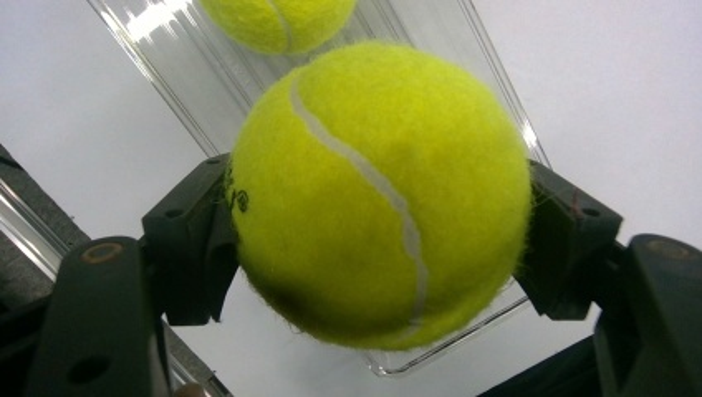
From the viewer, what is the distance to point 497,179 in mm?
73

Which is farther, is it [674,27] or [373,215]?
[674,27]

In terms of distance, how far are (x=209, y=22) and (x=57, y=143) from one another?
10.1cm

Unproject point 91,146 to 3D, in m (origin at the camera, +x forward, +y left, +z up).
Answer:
(0.184, 0.133, 0.027)

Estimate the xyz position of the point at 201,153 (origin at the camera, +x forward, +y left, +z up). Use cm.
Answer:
(18.7, 7.8, 2.4)

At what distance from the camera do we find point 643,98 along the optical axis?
19.6 centimetres

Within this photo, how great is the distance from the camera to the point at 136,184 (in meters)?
0.190

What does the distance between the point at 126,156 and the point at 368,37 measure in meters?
0.139

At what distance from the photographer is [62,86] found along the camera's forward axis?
0.175 meters

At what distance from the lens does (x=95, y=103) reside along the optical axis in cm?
17.8

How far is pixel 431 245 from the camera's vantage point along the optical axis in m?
0.069

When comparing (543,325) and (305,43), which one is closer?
(305,43)

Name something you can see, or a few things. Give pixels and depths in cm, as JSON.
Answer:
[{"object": "yellow tennis ball", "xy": [381, 194], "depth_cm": 6.8}]

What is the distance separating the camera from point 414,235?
6.9 centimetres

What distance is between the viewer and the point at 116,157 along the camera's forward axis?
0.611 feet

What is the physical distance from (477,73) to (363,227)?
0.152m

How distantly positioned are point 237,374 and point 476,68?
0.231 metres

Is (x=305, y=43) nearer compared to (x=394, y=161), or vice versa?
(x=394, y=161)
